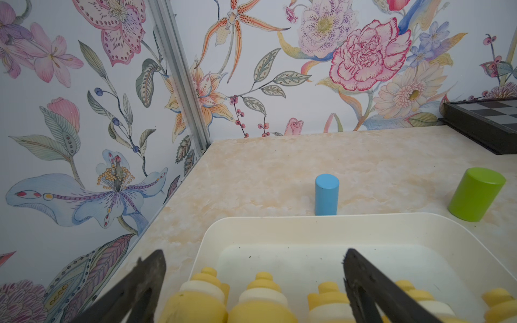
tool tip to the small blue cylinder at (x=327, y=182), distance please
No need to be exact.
~0.17 meters

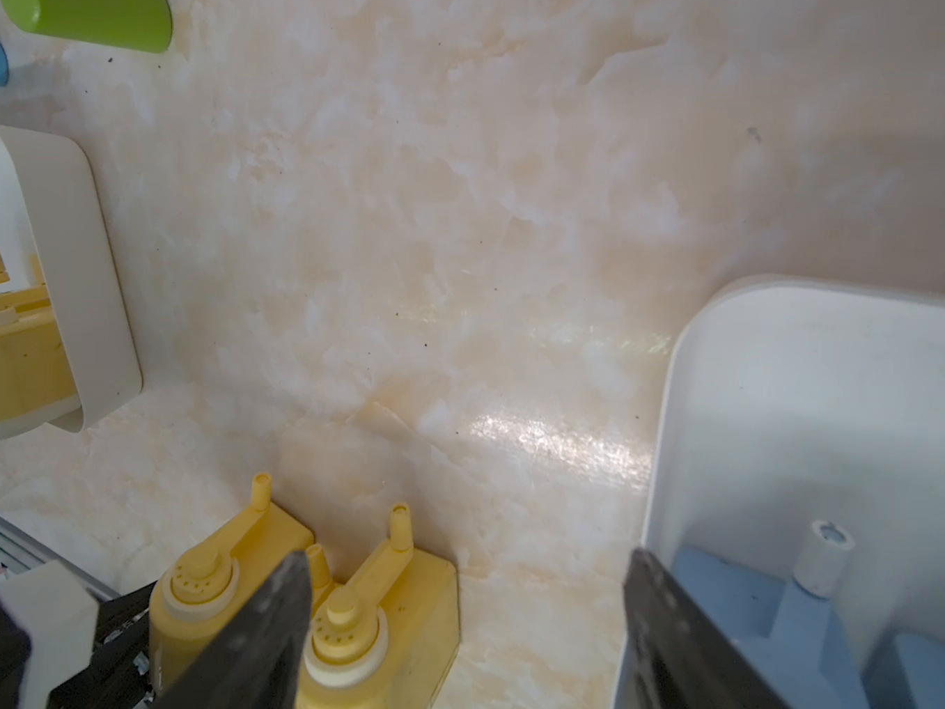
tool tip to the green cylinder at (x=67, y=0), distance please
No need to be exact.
~0.26 meters

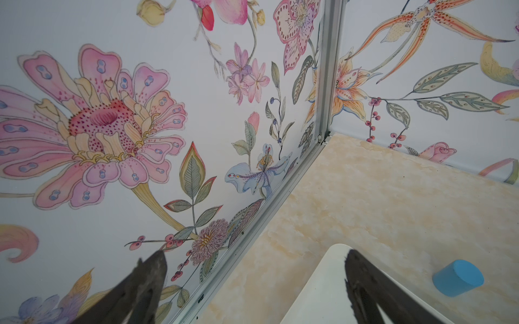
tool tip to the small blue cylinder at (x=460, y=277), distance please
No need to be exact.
~0.31 meters

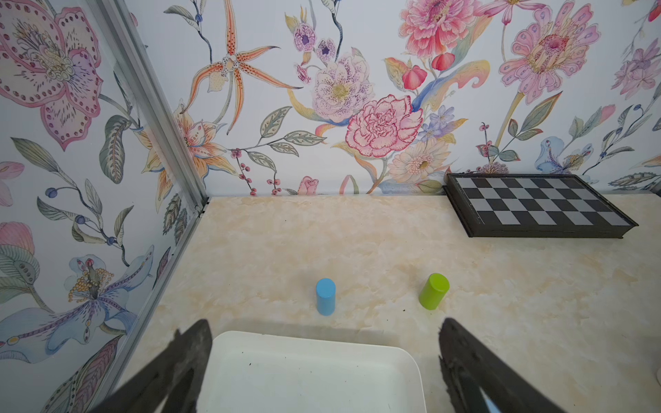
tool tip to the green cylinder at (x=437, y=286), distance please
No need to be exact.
~0.30 meters

